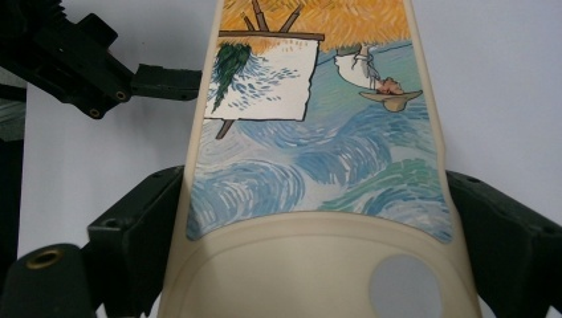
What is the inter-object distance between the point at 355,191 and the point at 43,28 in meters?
0.160

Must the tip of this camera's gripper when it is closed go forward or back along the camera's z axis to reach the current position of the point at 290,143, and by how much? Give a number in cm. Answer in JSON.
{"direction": "back", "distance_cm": 3.6}

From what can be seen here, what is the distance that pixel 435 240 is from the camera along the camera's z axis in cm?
6.6

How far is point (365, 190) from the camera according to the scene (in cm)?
7.0

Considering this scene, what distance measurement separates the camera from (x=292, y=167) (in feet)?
0.241

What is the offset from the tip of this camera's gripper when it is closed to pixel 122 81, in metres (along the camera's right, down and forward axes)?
(-0.096, -0.049, 0.046)

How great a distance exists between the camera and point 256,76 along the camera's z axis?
0.087 meters

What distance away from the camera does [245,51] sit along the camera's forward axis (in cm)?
9.1

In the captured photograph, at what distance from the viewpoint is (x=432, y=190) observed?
7.1 cm

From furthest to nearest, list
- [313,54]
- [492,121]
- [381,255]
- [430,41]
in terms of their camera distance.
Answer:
[430,41], [492,121], [313,54], [381,255]

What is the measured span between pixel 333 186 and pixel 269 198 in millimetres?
16

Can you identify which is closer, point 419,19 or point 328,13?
point 328,13

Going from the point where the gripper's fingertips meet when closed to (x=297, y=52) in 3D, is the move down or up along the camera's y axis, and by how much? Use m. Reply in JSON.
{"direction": "up", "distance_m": 0.040}

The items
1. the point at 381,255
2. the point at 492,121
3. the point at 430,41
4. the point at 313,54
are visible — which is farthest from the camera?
the point at 430,41

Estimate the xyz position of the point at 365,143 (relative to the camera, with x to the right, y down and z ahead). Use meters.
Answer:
(0.022, -0.004, 0.075)

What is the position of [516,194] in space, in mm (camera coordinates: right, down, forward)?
(142, 21, 172)

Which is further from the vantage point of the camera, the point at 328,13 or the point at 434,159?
the point at 328,13

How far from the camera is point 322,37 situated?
9.1 centimetres

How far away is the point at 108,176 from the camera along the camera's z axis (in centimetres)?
20.0

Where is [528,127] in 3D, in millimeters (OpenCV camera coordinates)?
(163, -20, 188)

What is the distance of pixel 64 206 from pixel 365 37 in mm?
214

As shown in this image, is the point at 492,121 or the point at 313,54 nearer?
the point at 313,54

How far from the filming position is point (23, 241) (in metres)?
0.186

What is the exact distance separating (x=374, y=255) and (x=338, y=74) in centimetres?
5.1

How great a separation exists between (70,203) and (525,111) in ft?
1.031

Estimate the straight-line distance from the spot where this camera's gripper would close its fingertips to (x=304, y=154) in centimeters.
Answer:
3.9
